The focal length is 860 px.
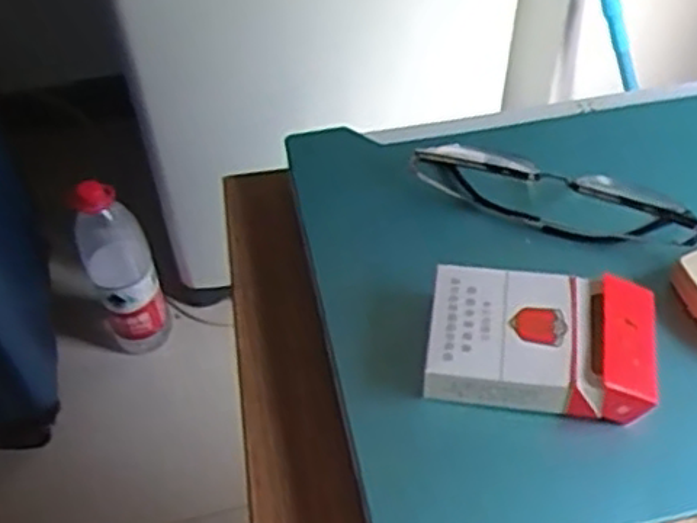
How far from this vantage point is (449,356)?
0.364m

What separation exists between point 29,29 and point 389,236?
3.863ft

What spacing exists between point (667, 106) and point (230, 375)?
91.2 centimetres

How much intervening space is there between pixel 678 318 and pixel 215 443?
899 mm

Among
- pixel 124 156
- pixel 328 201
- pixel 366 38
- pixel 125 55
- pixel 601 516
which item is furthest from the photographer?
pixel 124 156

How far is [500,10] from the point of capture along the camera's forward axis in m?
1.137

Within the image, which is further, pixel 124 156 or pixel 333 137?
pixel 124 156

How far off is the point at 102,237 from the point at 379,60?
1.577ft

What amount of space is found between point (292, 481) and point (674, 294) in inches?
8.05

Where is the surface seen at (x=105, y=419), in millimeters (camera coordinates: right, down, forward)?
(-352, 228, 1248)

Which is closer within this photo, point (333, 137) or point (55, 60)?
point (333, 137)

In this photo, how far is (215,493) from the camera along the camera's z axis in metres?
1.180

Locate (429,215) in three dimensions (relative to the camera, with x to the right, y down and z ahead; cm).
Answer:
(4.2, -2.4, 45.3)

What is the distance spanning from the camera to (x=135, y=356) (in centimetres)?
132.9

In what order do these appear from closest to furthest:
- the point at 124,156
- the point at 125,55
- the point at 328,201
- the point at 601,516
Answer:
the point at 601,516, the point at 328,201, the point at 125,55, the point at 124,156

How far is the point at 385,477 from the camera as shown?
14.25 inches

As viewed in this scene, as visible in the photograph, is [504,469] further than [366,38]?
No

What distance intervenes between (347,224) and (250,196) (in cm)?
7.1

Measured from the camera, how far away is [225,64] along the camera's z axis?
138.1cm

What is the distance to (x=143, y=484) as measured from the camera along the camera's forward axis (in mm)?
1206

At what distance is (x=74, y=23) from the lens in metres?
1.397

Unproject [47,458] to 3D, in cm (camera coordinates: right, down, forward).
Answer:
(-43.3, 28.3, 123.8)

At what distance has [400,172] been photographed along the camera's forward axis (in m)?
0.457
